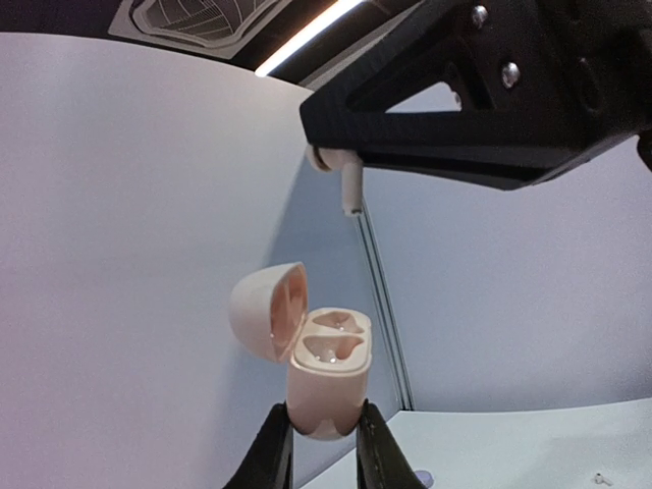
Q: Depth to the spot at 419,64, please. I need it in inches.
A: 4 in
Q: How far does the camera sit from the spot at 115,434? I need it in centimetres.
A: 39 cm
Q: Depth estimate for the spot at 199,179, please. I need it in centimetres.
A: 61 cm
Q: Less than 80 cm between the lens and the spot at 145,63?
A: Yes
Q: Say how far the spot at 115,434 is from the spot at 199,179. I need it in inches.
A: 18 in
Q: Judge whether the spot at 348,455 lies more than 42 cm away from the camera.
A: Yes
